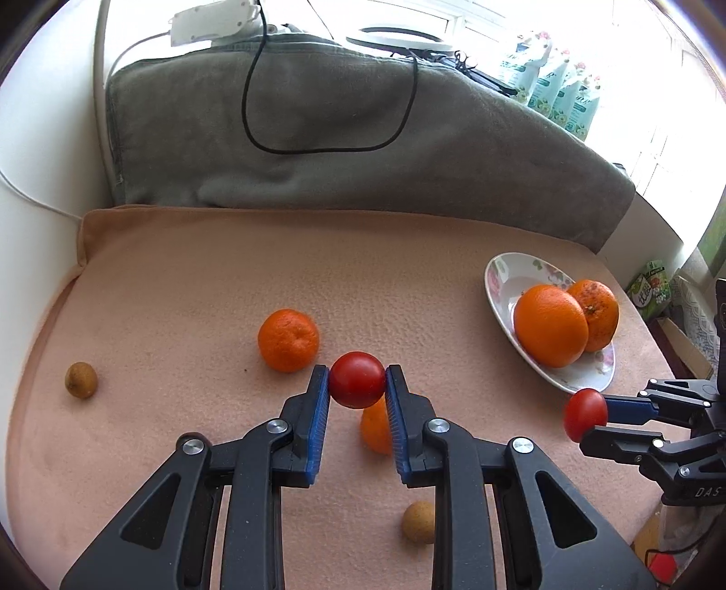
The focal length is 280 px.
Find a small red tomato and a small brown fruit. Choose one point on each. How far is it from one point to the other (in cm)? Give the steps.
Small red tomato: pixel (356, 381), depth ≈ 10.9 cm
Small brown fruit: pixel (419, 517), depth ≈ 11.0 cm
Gap in the image plane ≈ 8.5 cm
Depth gap = 11.0 - 10.9 = 0.1 cm
Straight-line distance = √(gap in the image plane² + depth gap²) = √(8.5² + 0.1²) = 8.5 cm
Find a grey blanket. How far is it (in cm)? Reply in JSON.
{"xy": [472, 154], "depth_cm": 25.7}
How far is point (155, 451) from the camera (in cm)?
12.1
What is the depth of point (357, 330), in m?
0.21
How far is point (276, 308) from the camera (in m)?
0.22
